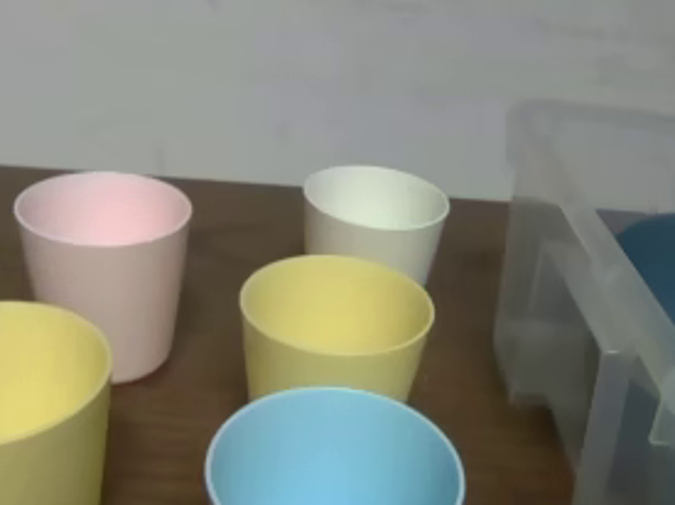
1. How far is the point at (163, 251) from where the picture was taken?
14.3 inches
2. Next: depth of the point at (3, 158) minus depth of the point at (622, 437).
13.6 inches
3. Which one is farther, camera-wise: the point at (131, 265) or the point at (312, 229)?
The point at (312, 229)
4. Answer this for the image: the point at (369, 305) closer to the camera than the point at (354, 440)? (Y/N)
N
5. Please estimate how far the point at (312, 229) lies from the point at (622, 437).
8.0 inches
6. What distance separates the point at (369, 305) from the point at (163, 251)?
3.8 inches
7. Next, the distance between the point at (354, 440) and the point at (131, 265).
5.5 inches
